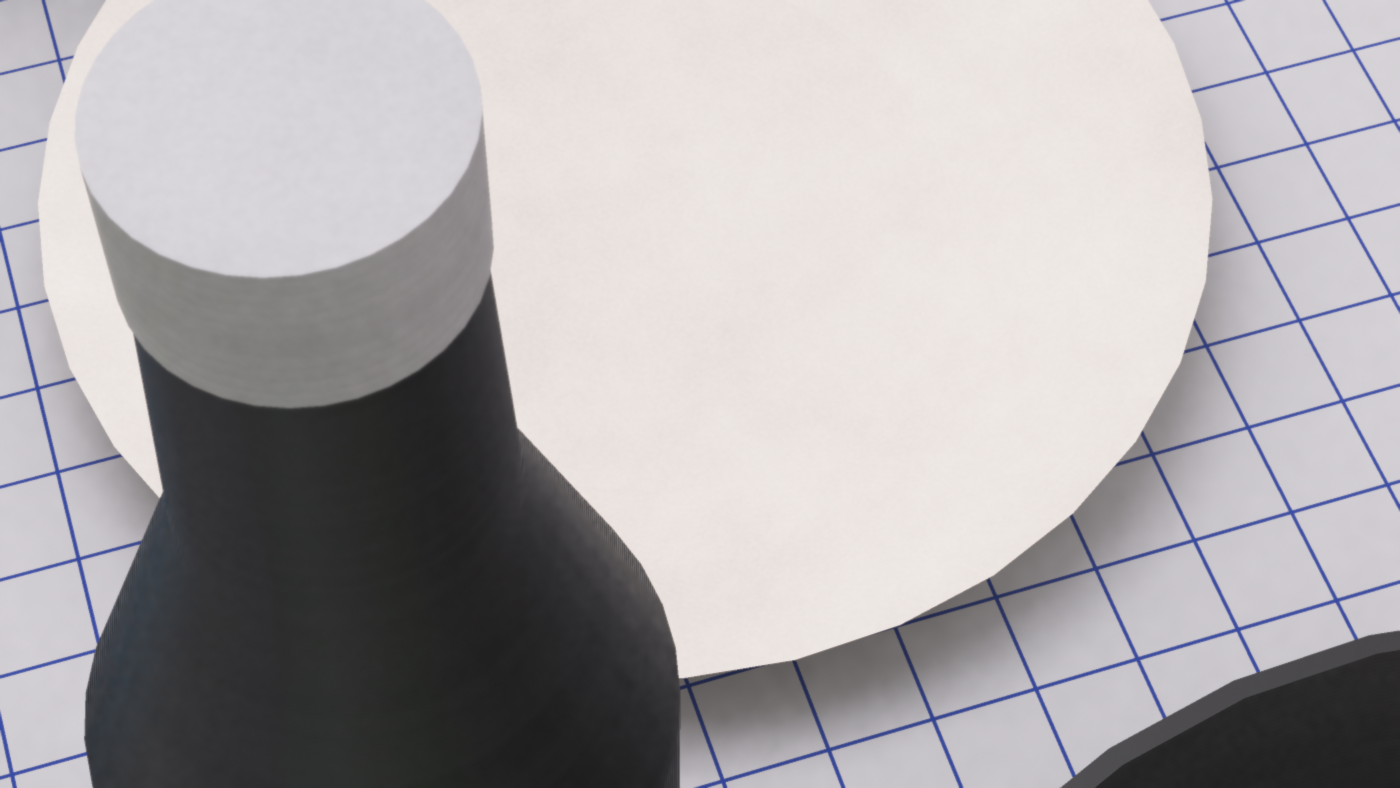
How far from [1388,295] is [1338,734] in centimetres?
11.0

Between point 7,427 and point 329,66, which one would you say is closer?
point 329,66

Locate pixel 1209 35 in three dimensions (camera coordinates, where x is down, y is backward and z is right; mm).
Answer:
(-65, -518, 92)

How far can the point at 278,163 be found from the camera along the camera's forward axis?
0.209m

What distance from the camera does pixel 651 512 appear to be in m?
0.455

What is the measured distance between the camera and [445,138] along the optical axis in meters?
0.211

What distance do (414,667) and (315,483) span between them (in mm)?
30

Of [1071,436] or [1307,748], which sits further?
[1071,436]

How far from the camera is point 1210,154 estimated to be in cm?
50.3

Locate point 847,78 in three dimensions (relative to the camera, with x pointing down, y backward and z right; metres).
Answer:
(-0.056, -0.507, 0.026)

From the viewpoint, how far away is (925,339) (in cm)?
47.6

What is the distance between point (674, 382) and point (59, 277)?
0.332 feet

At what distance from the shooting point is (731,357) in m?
0.474

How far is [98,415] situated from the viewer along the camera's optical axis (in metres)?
0.449

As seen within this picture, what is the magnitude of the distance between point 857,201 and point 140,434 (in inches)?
5.07

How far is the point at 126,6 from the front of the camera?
49.6cm

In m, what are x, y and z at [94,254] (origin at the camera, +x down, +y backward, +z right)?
(-0.023, -0.469, -0.099)

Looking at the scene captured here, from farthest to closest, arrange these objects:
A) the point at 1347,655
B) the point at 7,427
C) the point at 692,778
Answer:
the point at 7,427, the point at 692,778, the point at 1347,655

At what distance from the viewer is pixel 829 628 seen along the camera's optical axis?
430mm

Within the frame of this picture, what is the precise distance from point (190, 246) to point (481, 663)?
6.3 centimetres

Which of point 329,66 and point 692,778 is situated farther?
point 692,778

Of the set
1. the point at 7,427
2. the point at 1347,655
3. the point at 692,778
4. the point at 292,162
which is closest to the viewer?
the point at 292,162

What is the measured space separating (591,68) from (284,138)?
0.984ft
